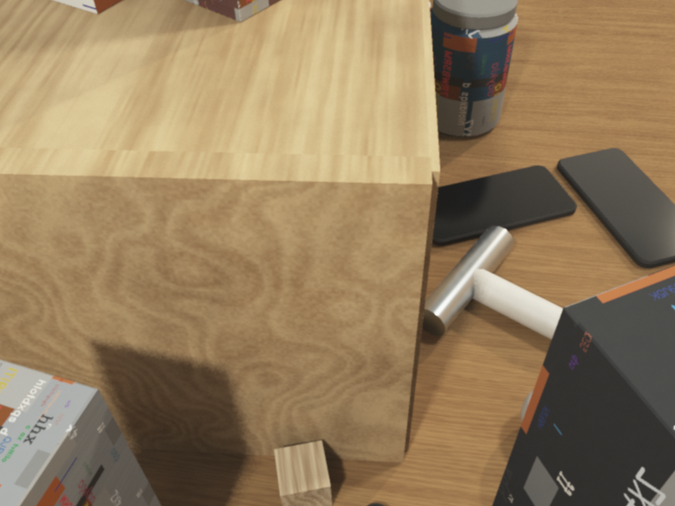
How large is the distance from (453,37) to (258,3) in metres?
0.28

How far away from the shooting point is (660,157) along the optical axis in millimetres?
639

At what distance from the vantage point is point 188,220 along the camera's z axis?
0.28 metres

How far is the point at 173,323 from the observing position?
1.093ft

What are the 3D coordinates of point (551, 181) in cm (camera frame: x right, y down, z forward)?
(20.0, -6.7, 60.6)

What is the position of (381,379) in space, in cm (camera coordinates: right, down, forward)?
(2.4, 6.9, 35.8)

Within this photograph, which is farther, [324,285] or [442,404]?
[442,404]

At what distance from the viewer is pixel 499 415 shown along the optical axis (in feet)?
1.48

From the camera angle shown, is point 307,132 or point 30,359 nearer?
point 307,132

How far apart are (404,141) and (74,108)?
152 mm

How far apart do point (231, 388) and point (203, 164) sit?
158 mm

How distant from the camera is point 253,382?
1.211 ft

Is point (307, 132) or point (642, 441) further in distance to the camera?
point (307, 132)

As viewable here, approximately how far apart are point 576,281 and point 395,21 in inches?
11.29

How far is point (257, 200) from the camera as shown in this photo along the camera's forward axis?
0.27 metres

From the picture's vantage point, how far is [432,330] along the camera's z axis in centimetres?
49.5

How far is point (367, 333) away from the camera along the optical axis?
328 millimetres

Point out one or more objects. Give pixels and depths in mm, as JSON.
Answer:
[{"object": "jar", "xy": [471, 59], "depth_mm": 599}, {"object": "cube", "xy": [303, 477], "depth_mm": 391}, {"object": "phone", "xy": [628, 206], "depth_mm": 580}]
